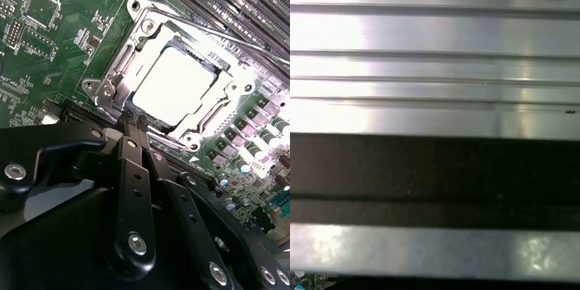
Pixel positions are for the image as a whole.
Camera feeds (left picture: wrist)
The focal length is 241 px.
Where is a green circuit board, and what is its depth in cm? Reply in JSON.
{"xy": [40, 54], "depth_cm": 15.2}
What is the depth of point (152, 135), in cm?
18.1
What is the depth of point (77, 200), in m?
0.079
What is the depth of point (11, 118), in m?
0.175
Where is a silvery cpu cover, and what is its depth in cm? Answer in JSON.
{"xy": [118, 72], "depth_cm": 15.2}
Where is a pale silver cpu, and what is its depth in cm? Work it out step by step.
Location: (173, 84)
Opposite edges: (154, 117), (193, 59)
Apparent span = √((193 − 154)² + (117 − 59)²) = 70 px
Physical span ≈ 4.4 cm
Depth = focal length × physical span / apparent span = 241 × 4.4 / 70 = 15.1 cm
